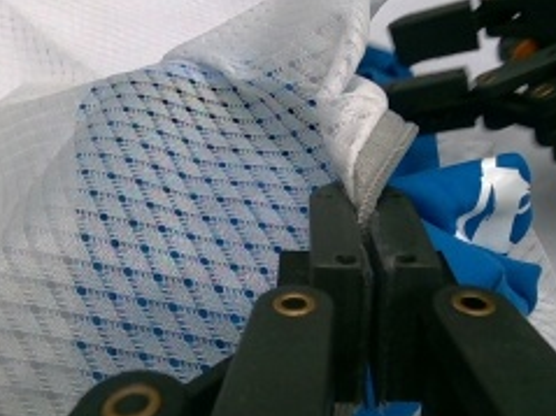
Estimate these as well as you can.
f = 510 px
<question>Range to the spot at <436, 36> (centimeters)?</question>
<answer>23.5 cm</answer>
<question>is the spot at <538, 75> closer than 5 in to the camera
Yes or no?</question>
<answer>no</answer>
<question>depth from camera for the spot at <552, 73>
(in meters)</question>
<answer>0.168 m</answer>
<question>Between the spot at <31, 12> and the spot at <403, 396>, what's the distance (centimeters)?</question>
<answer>29.1 cm</answer>
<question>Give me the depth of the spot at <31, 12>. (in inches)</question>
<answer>11.1 in</answer>
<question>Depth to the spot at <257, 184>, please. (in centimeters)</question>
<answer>13.0 cm</answer>
